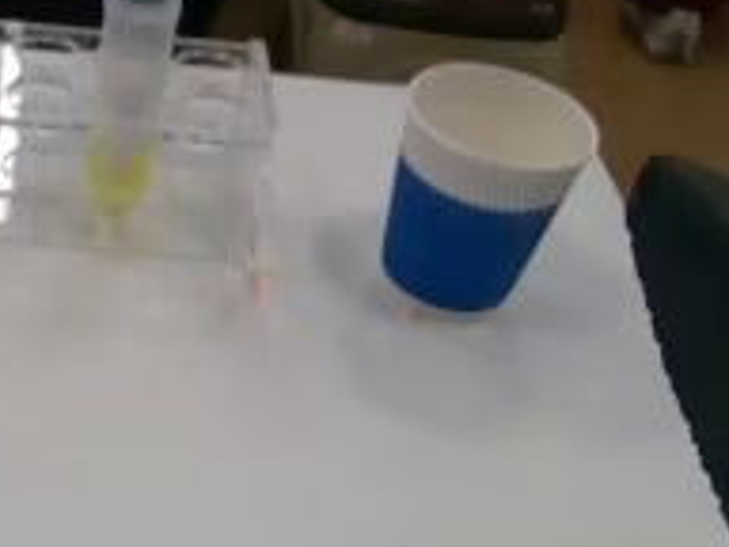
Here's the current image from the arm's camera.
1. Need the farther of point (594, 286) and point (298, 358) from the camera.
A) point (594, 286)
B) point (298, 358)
A
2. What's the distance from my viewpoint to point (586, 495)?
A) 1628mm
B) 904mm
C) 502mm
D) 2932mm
C
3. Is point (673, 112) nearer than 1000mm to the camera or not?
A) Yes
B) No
B
